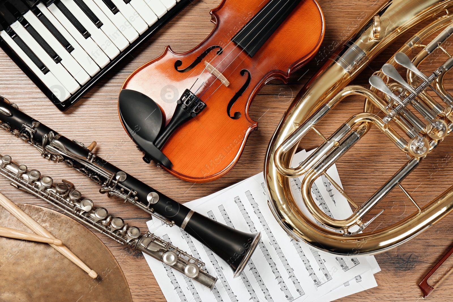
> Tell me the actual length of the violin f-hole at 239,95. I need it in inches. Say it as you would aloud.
three inches
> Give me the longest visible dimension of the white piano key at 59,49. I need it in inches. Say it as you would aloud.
five inches
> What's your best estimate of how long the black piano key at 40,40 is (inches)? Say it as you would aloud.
four inches
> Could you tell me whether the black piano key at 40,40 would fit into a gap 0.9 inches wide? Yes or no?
yes
